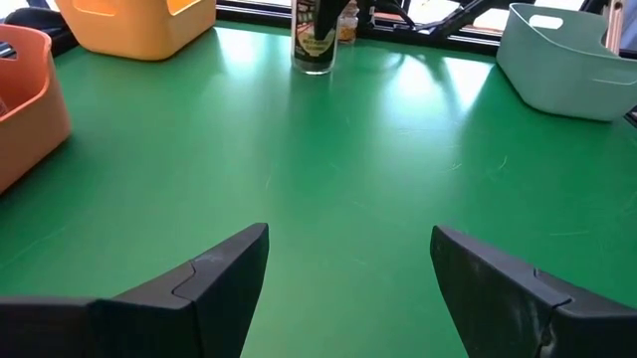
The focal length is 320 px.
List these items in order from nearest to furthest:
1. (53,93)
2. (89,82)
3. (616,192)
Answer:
(53,93)
(616,192)
(89,82)

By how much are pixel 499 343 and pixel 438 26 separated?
0.55m

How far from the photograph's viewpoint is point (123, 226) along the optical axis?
215mm

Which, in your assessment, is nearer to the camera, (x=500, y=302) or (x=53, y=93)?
(x=500, y=302)

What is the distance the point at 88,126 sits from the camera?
28.9cm

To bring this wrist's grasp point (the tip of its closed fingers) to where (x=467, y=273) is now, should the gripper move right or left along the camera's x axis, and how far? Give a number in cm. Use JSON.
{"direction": "right", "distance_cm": 2.8}

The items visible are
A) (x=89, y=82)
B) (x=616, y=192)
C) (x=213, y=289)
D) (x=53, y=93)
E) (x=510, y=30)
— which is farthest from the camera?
(x=510, y=30)

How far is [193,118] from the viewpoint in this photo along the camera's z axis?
314 mm

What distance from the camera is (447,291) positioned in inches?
3.70

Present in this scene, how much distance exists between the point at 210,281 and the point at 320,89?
34.6 cm

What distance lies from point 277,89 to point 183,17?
163 millimetres

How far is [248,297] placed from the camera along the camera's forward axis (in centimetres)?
8.6

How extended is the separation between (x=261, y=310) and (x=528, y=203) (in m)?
0.23

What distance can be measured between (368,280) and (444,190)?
0.12m

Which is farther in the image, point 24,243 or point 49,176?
point 49,176

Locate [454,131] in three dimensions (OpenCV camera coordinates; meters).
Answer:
(0.142, -0.055, 0.343)

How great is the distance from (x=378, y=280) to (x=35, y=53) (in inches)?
12.02

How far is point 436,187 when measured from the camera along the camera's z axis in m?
0.28

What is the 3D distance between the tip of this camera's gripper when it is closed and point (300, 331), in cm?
9.4

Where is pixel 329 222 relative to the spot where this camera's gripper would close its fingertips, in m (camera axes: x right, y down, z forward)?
(-0.004, 0.010, 0.126)

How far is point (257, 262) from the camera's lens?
9.2 cm

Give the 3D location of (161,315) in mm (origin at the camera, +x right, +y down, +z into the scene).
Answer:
(-25, 20, 49)

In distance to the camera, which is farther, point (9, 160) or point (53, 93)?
point (53, 93)

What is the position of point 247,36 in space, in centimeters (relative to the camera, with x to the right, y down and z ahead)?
(-11.2, -22.2, 48.5)

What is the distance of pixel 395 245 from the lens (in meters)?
0.23

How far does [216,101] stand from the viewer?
341 millimetres

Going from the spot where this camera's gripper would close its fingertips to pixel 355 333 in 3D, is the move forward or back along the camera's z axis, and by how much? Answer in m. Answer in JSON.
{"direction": "forward", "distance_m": 0.069}
